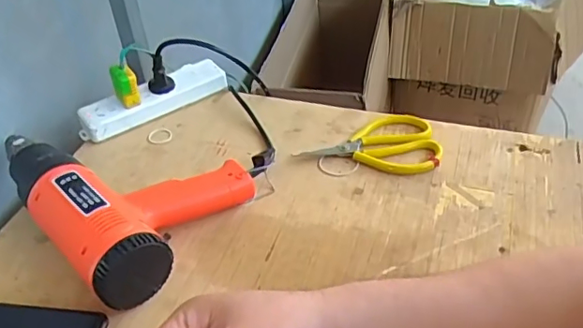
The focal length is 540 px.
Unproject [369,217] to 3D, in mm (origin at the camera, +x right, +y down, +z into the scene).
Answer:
(80, 55, 552)

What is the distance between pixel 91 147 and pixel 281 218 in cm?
26.4

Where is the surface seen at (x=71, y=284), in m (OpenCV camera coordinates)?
(-0.207, 0.113, 0.509)

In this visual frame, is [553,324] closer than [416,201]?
Yes

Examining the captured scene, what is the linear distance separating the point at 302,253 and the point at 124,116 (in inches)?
11.74

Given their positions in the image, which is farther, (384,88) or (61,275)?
(384,88)

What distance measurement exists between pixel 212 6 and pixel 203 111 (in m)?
0.493

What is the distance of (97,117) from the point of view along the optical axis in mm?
655

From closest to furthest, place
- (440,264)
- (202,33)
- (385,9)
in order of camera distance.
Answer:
(440,264) → (202,33) → (385,9)

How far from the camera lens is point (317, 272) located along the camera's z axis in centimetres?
51.2

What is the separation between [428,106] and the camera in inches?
62.26

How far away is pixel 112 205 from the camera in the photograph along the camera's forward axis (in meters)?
0.485

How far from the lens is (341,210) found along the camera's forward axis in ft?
1.837

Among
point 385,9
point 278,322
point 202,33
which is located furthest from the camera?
point 385,9

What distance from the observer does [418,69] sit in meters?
1.489

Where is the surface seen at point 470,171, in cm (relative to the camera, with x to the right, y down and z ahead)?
(19.9, 0.9, 60.0)

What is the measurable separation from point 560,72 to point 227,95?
1.112 metres

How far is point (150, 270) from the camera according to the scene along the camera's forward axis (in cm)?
47.1

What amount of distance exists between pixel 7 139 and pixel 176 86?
0.676 ft

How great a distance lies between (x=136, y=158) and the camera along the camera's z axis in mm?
637

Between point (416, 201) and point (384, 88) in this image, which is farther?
point (384, 88)

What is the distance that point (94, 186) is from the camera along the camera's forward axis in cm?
50.5

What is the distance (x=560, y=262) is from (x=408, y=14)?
114.2 cm
